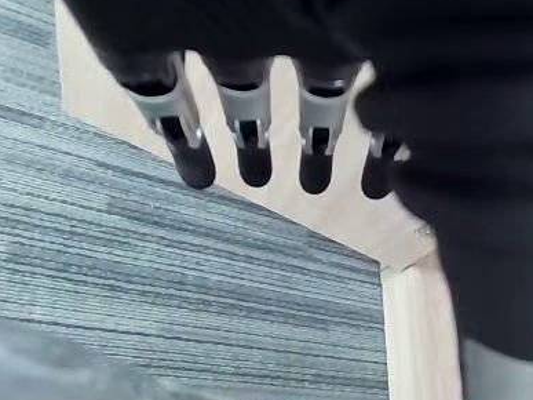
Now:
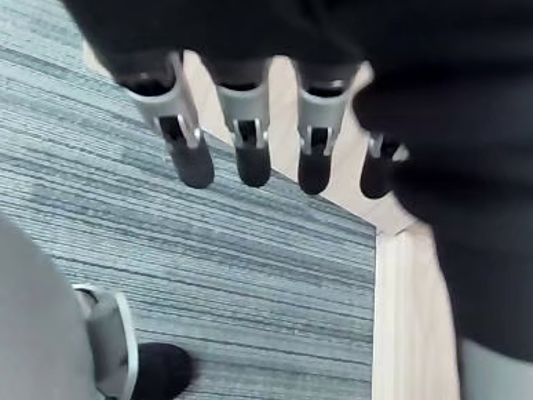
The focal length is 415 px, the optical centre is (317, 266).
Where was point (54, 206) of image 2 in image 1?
[33, 264]
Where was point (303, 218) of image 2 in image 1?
[304, 259]
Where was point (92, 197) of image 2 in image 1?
[76, 252]
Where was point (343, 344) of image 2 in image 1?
[357, 393]
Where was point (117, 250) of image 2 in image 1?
[104, 308]
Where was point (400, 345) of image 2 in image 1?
[419, 390]
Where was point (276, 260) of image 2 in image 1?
[278, 306]
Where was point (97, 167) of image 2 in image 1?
[80, 219]
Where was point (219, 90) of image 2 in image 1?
on the gripper
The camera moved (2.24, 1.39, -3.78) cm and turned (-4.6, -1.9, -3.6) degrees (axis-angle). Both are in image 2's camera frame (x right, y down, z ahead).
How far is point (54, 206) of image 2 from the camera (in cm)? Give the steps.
In image 1: (33, 264)
Lens distortion: small
Corrected for the turn = (33, 264) rotated by (4.6, 1.9, 3.6) degrees = (53, 214)
Shift in y = 214 - 206 = 8 px, too small to triangulate
Depth ≈ 45.4 cm
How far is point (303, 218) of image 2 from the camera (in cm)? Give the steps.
In image 1: (304, 259)
Lens distortion: small
Corrected for the turn = (304, 259) rotated by (4.6, 1.9, 3.6) degrees = (319, 225)
Shift in x = 319 - 303 = 16 px
Pixels from centre = 319 - 317 = 2 px
Depth = (focal length × move right - pixels from centre × move ahead) / shift = (415 × 2.24 - 2 × (-3.78)) / 16 = (929.6 - (-7.56)) / 16 = 937.16 / 16 = 58.6 cm
